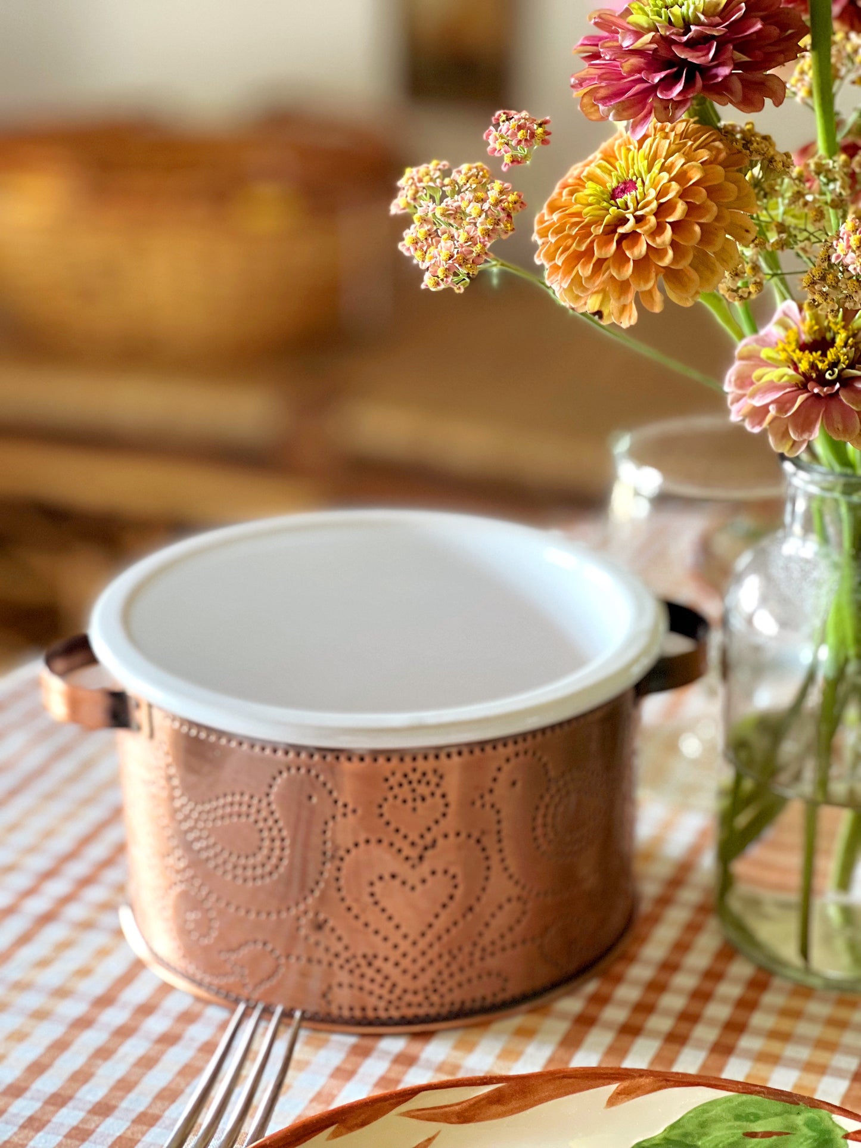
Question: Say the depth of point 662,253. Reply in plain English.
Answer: 604 millimetres from the camera.

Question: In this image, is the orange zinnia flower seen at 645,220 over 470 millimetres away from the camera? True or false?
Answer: true

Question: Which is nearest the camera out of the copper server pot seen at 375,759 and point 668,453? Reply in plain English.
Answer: The copper server pot seen at 375,759 is closest.

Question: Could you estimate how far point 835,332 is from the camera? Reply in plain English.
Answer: About 642 millimetres from the camera.

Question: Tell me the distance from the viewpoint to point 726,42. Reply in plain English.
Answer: Around 609 millimetres.

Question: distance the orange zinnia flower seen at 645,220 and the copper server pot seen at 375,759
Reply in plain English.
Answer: The distance is about 196 millimetres.

